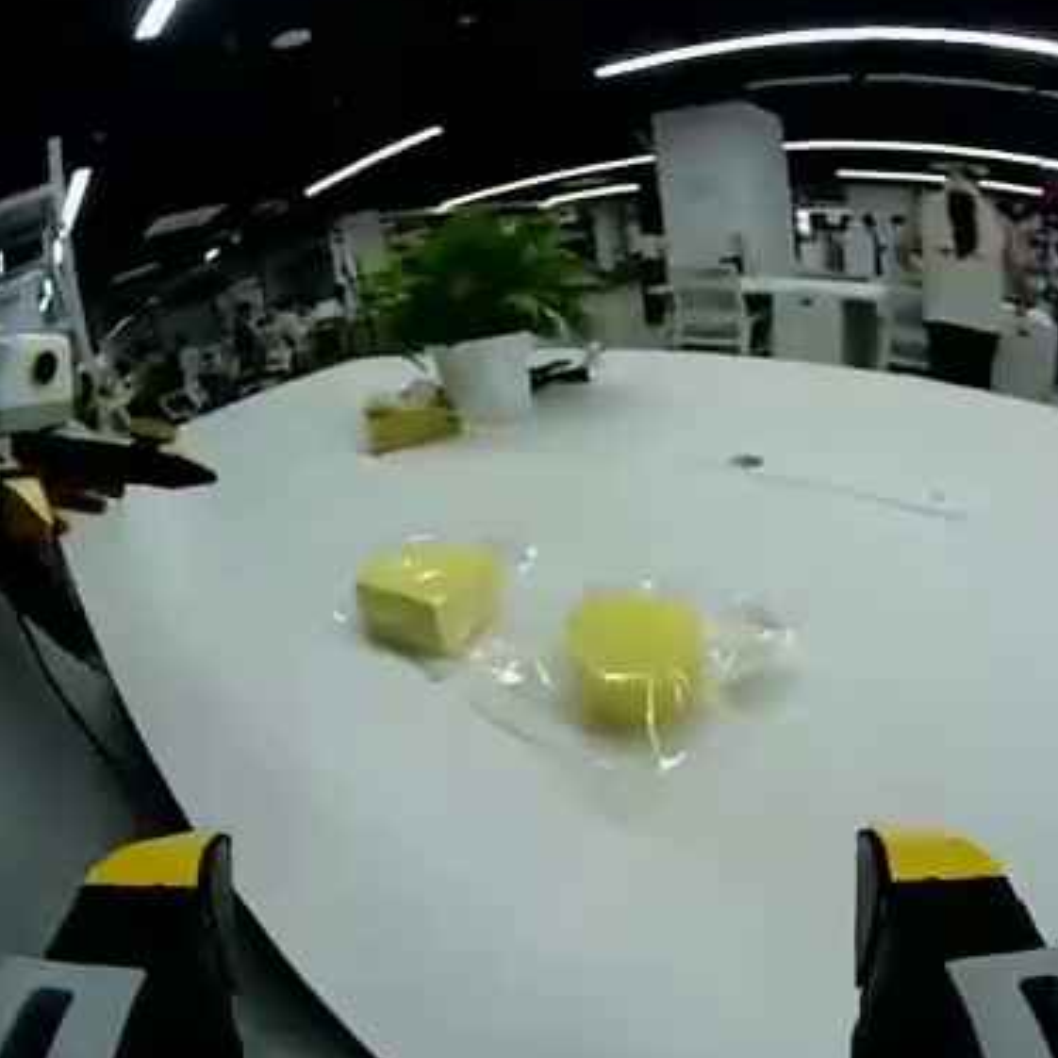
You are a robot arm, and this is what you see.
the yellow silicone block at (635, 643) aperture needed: 72mm
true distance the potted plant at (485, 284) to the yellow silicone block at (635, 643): 647mm
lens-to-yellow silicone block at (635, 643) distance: 313mm
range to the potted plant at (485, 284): 764mm
